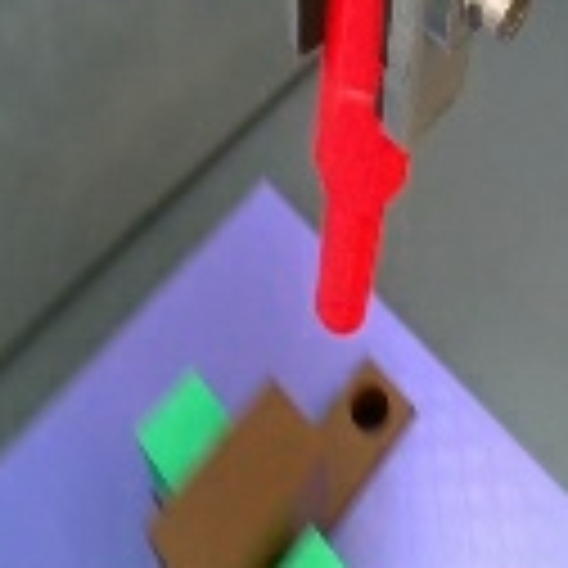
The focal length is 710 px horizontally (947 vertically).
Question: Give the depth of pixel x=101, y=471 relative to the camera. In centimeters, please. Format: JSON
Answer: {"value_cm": 34.0}

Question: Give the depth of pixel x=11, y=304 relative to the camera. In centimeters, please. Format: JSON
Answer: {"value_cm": 42.5}

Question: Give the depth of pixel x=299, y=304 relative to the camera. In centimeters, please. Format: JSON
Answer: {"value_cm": 37.1}

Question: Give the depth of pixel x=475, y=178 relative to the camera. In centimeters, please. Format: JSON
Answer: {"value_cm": 46.9}

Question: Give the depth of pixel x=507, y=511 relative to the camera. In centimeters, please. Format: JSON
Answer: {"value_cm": 32.2}

